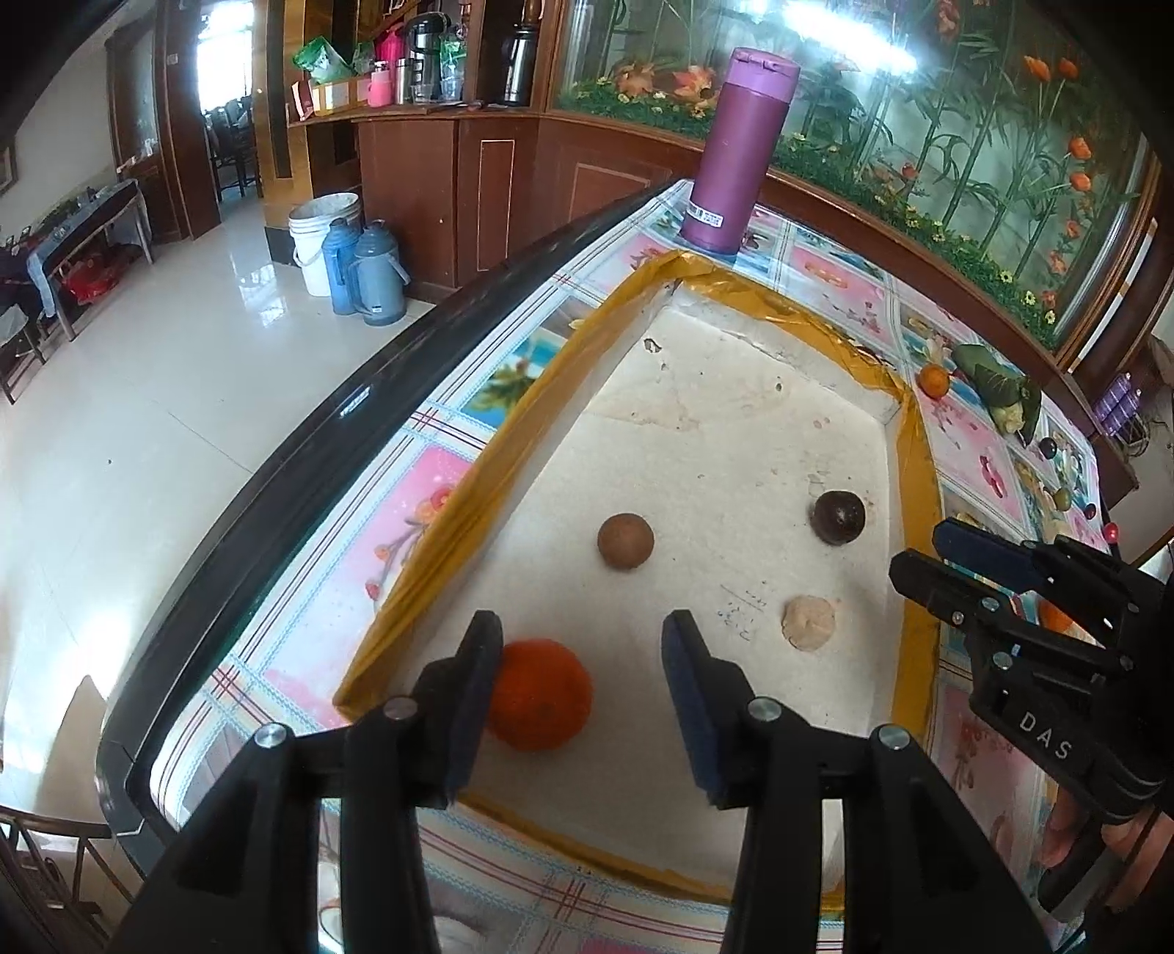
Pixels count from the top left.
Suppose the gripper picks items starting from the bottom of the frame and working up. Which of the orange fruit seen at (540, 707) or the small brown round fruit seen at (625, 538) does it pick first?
The orange fruit.

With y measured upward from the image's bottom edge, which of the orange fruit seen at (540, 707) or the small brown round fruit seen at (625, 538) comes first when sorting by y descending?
The small brown round fruit.

